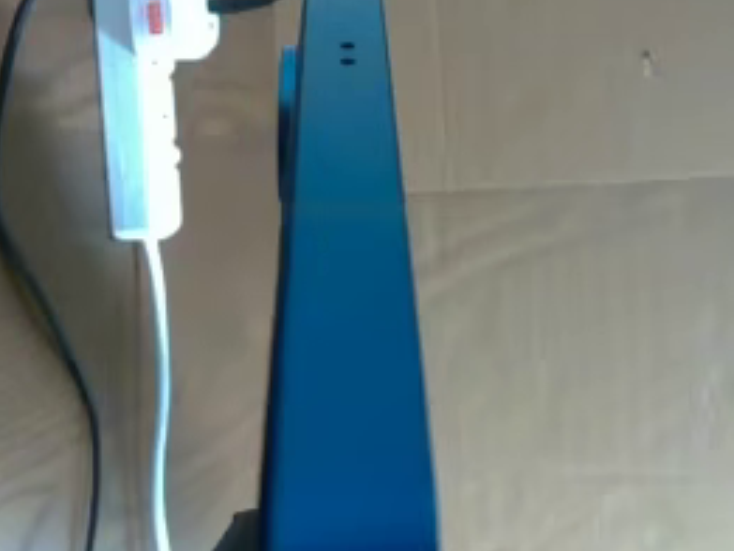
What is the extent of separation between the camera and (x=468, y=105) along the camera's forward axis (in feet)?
2.931

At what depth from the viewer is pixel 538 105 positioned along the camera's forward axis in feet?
2.884

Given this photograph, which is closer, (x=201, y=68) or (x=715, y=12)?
(x=201, y=68)

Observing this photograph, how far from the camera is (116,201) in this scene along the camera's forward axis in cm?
51.8

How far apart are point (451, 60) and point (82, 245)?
50.5 cm

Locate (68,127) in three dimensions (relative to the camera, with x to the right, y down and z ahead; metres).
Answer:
(-0.158, -0.078, 0.475)

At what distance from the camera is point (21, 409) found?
423 mm

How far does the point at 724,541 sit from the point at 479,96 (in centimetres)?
49.4

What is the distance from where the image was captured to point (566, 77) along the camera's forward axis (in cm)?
87.0

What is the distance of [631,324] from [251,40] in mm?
452

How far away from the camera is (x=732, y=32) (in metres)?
0.833

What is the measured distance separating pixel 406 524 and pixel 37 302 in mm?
411

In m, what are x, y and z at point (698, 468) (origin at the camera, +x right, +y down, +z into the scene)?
(0.320, 0.186, 0.903)

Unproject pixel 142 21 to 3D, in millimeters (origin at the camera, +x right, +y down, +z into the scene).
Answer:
(-121, -137, 481)

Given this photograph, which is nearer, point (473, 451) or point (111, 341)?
point (111, 341)

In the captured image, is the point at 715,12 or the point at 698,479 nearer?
the point at 715,12

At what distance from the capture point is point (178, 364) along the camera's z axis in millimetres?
625

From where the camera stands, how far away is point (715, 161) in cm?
85.4

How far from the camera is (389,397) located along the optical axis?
71mm

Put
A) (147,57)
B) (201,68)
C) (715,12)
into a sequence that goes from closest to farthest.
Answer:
(147,57) → (201,68) → (715,12)

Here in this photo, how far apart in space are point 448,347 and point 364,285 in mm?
863

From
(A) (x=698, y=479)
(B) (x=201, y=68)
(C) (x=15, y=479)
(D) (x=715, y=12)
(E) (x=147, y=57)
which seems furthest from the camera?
(A) (x=698, y=479)

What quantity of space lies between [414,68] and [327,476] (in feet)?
2.832
